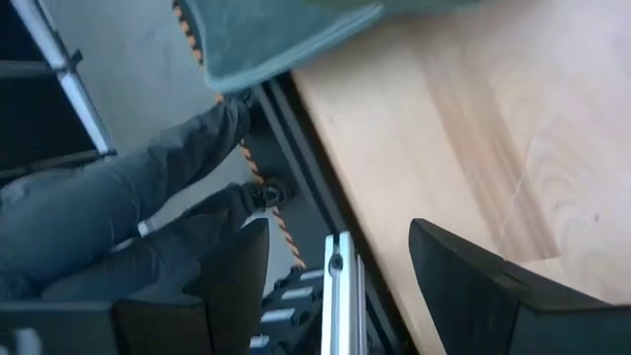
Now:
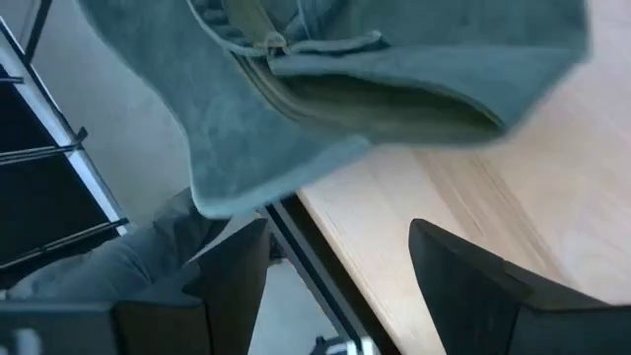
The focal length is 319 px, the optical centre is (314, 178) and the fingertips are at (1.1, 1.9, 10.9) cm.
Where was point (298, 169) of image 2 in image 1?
[313, 38]
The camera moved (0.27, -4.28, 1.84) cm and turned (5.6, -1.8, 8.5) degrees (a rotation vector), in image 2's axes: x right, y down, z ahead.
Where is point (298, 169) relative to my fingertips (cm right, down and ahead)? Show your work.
Same point in image 1: (313, 38)
Lens distortion: small
Corrected for the turn = (313, 38) rotated by (-5.6, 1.8, -8.5) degrees = (305, 75)
Disparity in y = 75 - 169 = -94 px
Pixels from centre = 75 - 178 = -103 px
Depth = (focal length × move down - pixels from centre × move ahead) / disparity = (319 × (-4.28) - (-103) × 1.84) / (-94) = (-1365.32 - (-189.52)) / (-94) = -1175.8 / (-94) = 12.5 cm
Right of the camera = (x - centre x) × depth / focal length = (298 - 314) × 12.5 / 319 = -0.6 cm
Down from the camera = (y - centre y) × depth / focal length = (169 - 178) × 12.5 / 319 = -0.4 cm
From the fingertips = (right, down, depth) - fingertips = (-0.6, -0.4, 12.5) - (1.1, 1.9, 10.9) = (-1.7, -2.3, 1.6) cm
Between the fingers? no
